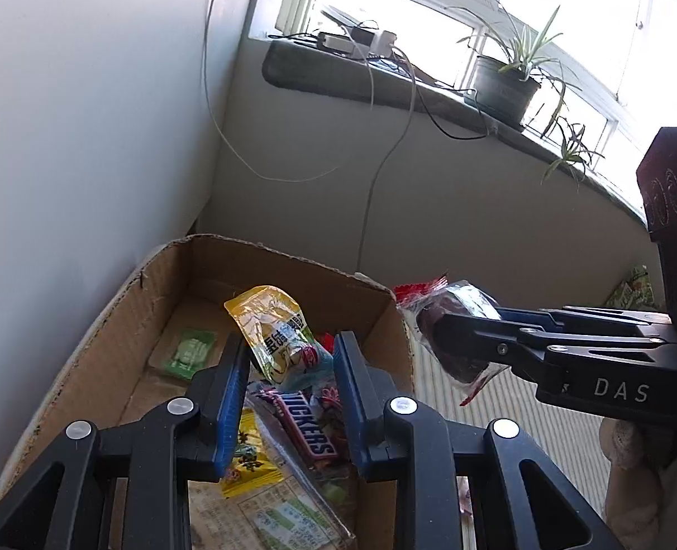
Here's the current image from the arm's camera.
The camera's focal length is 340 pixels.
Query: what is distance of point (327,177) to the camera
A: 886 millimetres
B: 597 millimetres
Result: B
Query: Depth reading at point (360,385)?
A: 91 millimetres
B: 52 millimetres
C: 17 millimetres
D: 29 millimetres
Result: A
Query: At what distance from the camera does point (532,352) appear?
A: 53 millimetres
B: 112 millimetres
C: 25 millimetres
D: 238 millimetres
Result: B
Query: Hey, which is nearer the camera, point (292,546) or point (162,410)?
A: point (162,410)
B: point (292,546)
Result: A
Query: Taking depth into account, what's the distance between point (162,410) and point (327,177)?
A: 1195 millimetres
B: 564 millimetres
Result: B
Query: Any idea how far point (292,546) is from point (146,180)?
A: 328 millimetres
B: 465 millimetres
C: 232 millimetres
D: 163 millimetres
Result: A
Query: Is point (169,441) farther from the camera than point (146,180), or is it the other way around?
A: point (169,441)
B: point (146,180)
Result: B
